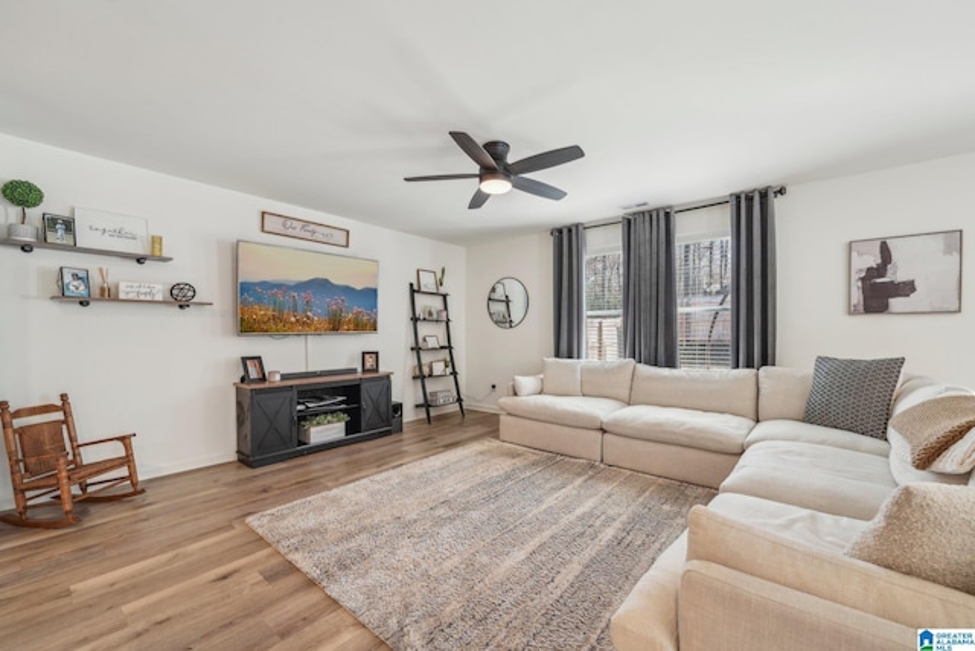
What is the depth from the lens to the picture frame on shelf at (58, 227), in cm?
275.4
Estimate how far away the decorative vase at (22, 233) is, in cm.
255.9
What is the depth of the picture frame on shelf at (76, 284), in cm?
282.0
